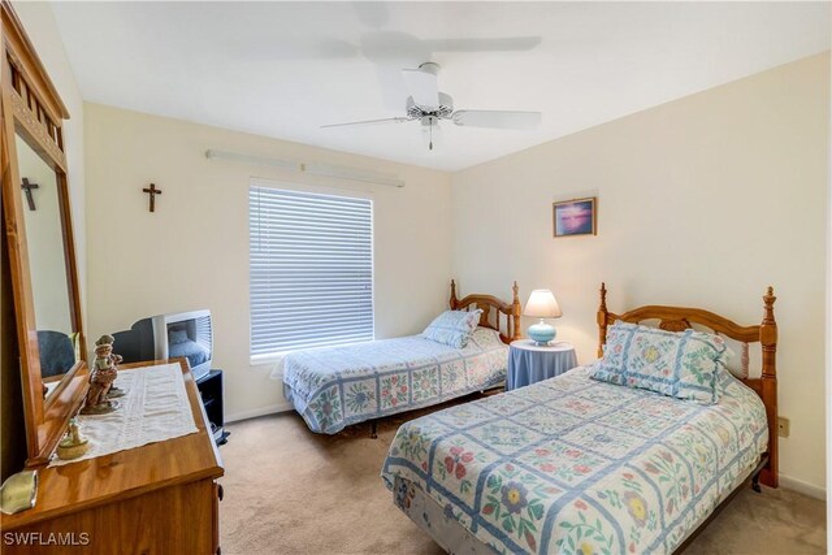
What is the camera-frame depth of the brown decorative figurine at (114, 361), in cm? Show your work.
Edge pixels: (102, 335), (120, 396)
Actual size across the view ≈ 25.9 cm
Size in pixels = √((120 − 102)² + (396 − 335)²) = 64 px
Focal length ≈ 370 px
Distance = focal length × actual size / size in pixels = 370 × 25.9 / 64 = 149.7 cm
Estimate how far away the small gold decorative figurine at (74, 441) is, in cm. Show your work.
Edge pixels: (77, 417), (57, 458)
Actual size across the view ≈ 12.3 cm
Size in pixels = √((77 − 57)² + (458 − 417)²) = 46 px
Distance = focal length × actual size / size in pixels = 370 × 12.3 / 46 = 98.9 cm
